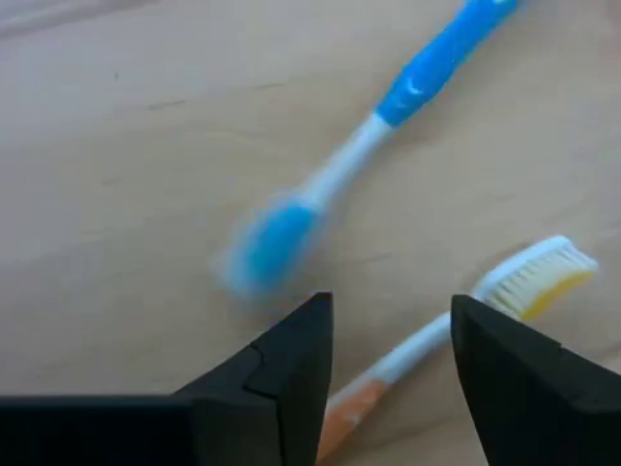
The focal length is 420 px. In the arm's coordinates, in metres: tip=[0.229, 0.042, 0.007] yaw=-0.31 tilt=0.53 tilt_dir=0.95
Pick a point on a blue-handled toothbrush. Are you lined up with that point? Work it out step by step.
Blue-handled toothbrush: pixel (364, 130)
Where the gripper would land: (384, 309)
Gap right in the image ≈ -0.005 m
Gap up in the image ≈ 0.053 m
Image right, in the arm's axes = (cos(yaw), sin(yaw)) = (cos(-0.31), sin(-0.31)) = (0.952, -0.305)
Image up, in the arm's axes = (-sin(yaw), cos(yaw)) = (0.305, 0.952)
Move = gap right · image right + gap up · image up = -0.005 · (0.952, -0.305) + 0.053 · (0.305, 0.952) = (0.011, 0.052) m
Target = tip + move = (0.229, 0.042) + (0.011, 0.052) = (0.240, 0.094) m
Length of the move = √(0.011² + 0.052²) = 0.053 m
Lined up (within 0.02 m)? 0.053 ≥ 0.02, so no
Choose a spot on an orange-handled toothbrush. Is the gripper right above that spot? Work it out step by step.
Orange-handled toothbrush: pixel (417, 347)
Where the gripper would land: (384, 309)
Gap right in the image ≈ 0.010 m
Gap up in the image ≈ -0.011 m
Image right, in the arm's axes = (cos(yaw), sin(yaw)) = (cos(-0.31), sin(-0.31)) = (0.952, -0.305)
Image up, in the arm's axes = (-sin(yaw), cos(yaw)) = (0.305, 0.952)
Move = gap right · image right + gap up · image up = 0.010 · (0.952, -0.305) + (-0.011) · (0.305, 0.952) = (0.006, -0.014) m
Target = tip + move = (0.229, 0.042) + (0.006, -0.014) = (0.235, 0.028) m
Length of the move = √(0.006² + (-0.014)²) = 0.015 m
Lined up (within 0.02 m)? 0.015 < 0.02, so yes
